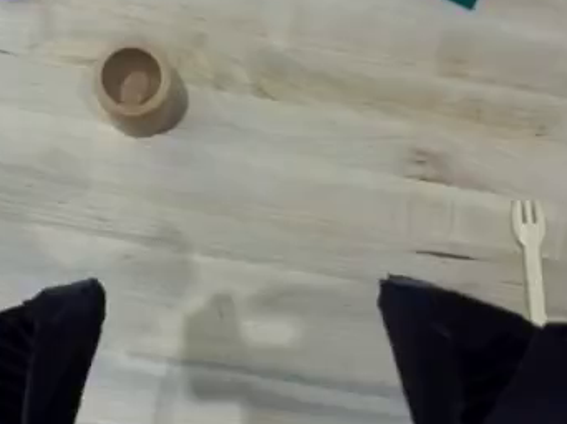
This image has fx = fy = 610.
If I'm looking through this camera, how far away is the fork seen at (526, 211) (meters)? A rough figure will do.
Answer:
~0.50 meters
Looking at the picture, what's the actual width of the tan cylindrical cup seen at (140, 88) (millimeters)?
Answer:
~58 millimeters
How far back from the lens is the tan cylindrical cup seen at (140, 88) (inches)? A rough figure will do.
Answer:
~18 inches
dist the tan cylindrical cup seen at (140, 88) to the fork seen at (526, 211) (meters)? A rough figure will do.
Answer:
~0.33 meters
